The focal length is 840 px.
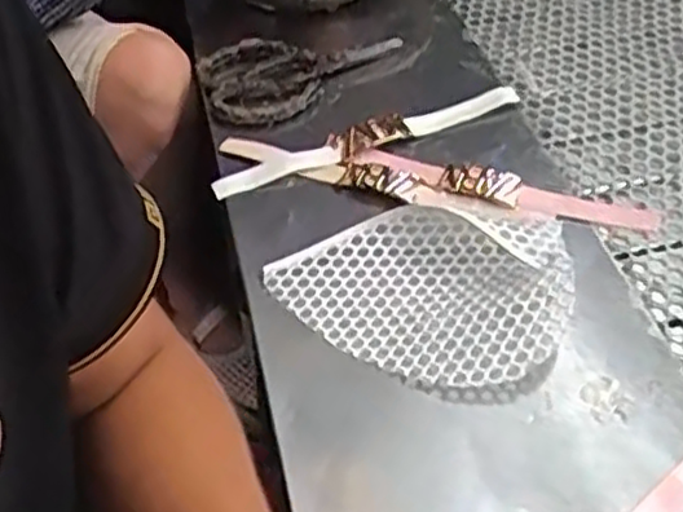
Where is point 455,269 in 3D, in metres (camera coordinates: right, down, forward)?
(0.076, 0.009, 0.561)

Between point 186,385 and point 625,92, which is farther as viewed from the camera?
point 625,92

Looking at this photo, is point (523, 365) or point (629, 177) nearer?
point (523, 365)

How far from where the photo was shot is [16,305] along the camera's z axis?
0.883ft

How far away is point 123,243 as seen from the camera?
327 millimetres

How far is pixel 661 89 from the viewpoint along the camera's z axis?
72.4 cm

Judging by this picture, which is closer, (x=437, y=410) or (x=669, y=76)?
(x=437, y=410)

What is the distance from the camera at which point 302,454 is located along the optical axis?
489mm

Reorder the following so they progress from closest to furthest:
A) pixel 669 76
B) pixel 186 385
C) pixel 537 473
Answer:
1. pixel 186 385
2. pixel 537 473
3. pixel 669 76

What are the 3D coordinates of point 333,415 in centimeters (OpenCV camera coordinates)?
(-0.5, 9.5, 50.3)

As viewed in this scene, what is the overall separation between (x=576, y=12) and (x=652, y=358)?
42.2 centimetres

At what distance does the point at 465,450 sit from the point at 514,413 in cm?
4.1

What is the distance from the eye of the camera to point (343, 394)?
1.678 feet

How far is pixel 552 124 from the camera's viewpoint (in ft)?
2.31

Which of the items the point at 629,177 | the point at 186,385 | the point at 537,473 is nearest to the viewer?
the point at 186,385

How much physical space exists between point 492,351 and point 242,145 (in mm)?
266

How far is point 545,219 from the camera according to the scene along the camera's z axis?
0.59 metres

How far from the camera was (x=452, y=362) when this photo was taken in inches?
20.21

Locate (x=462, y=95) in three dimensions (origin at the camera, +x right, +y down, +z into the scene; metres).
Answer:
(0.100, -0.133, 0.700)

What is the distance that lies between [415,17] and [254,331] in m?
0.38

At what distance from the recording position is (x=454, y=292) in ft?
1.80

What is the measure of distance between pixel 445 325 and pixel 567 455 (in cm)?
10.8

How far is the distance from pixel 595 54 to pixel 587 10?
66 millimetres
